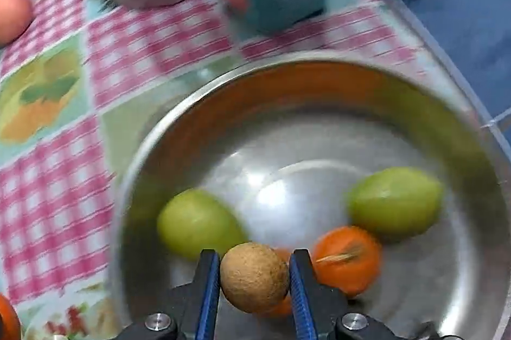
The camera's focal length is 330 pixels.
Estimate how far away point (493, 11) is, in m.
0.23
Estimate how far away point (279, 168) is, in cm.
20.7
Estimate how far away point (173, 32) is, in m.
0.26
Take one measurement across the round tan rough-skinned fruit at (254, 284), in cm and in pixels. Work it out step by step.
Physical span ≈ 2.7 cm
Edge pixels: (254, 242), (254, 313)
Span in the image = 313 − 242 = 71 px
